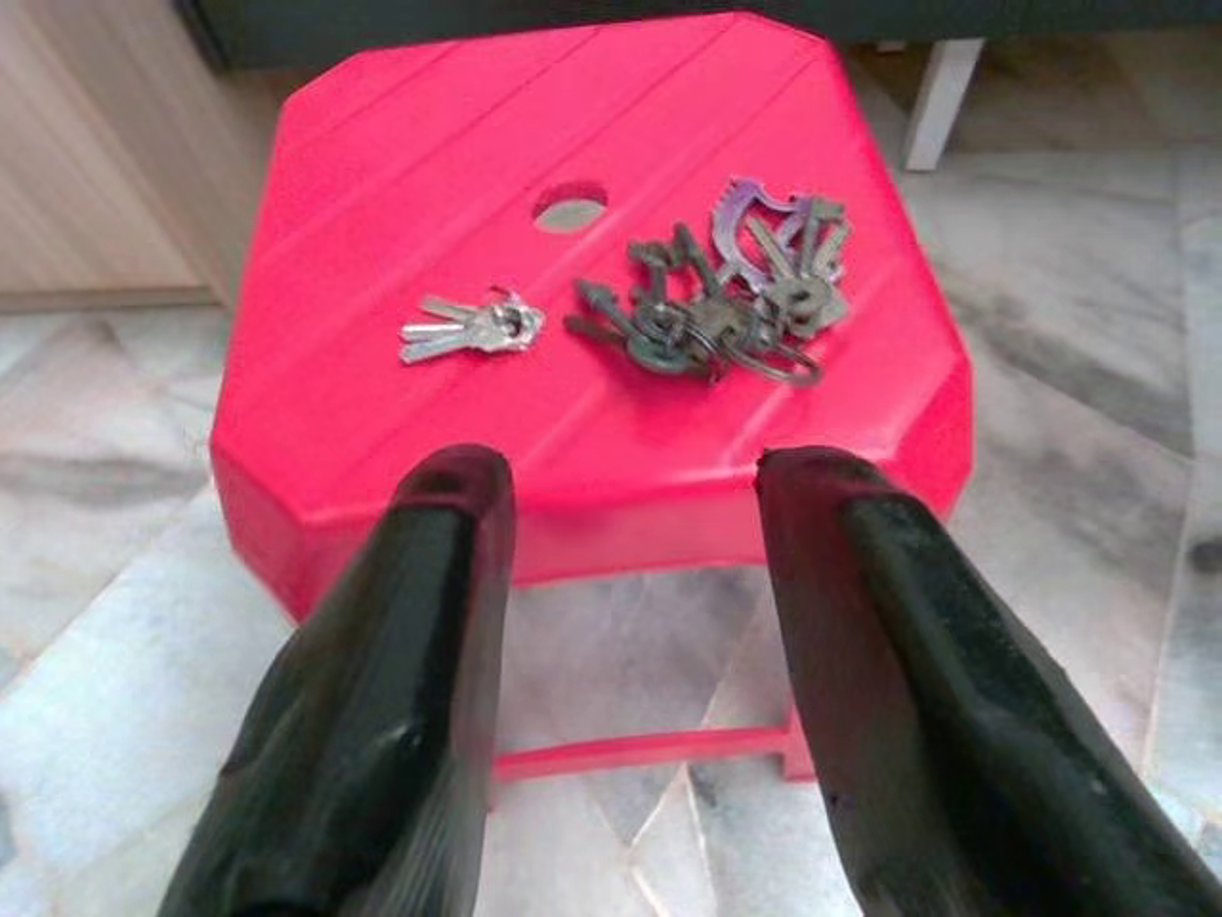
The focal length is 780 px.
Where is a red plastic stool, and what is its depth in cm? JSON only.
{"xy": [422, 157], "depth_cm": 32.8}
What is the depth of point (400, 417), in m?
0.26
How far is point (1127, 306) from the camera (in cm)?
83.6
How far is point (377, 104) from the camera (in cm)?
35.4
